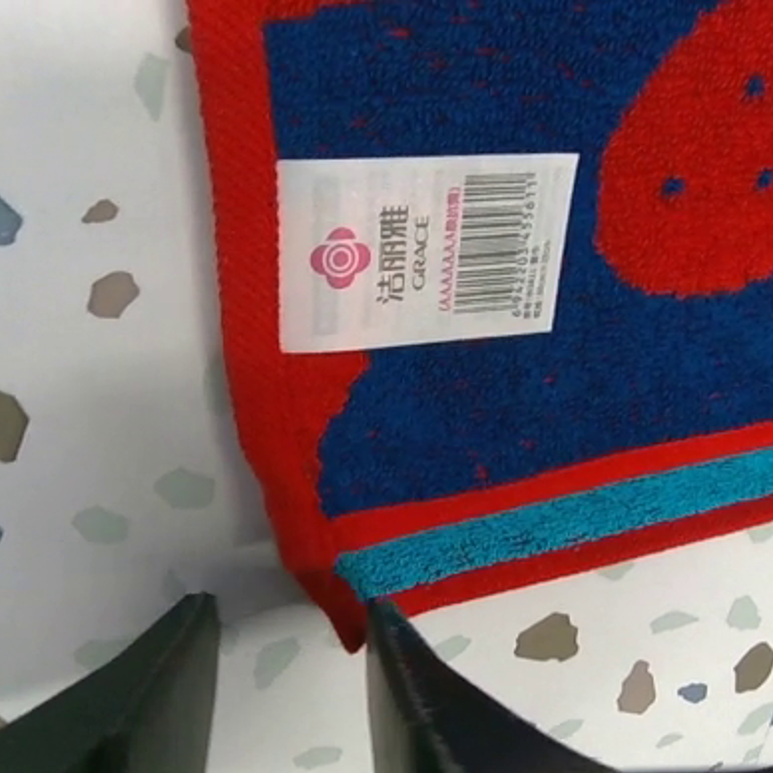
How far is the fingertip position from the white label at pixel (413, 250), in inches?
2.7 inches
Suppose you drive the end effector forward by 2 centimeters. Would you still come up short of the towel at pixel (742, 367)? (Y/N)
Y
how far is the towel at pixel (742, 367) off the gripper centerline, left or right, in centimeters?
right by 9.3 centimeters
